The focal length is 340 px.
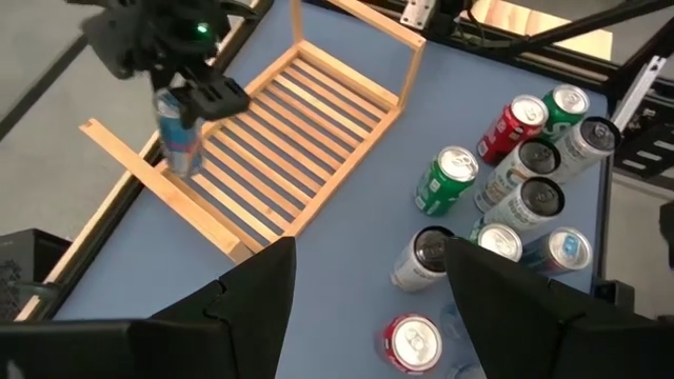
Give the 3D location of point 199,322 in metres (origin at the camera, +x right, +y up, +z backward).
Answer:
(-0.023, -0.022, -0.057)

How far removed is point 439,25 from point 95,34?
2.079 feet

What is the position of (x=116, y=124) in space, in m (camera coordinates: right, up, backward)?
(-0.983, 0.300, -1.484)

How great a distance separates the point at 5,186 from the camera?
133.1cm

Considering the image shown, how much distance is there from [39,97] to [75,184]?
0.533m

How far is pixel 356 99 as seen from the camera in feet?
2.154

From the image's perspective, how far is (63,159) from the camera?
1.393m

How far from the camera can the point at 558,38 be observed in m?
0.635

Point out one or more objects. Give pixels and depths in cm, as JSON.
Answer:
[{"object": "corner boards", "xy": [158, 183], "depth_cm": 38.4}]

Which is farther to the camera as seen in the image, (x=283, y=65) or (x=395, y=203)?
(x=283, y=65)

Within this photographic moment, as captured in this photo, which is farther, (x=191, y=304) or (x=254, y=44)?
(x=254, y=44)

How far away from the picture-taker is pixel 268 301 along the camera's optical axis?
0.253ft

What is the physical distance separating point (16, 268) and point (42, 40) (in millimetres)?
1534

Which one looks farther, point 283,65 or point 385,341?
point 283,65

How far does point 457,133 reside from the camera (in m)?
0.639

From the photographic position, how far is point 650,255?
4.414 feet

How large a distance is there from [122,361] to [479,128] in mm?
687

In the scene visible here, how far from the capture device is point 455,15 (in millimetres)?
694
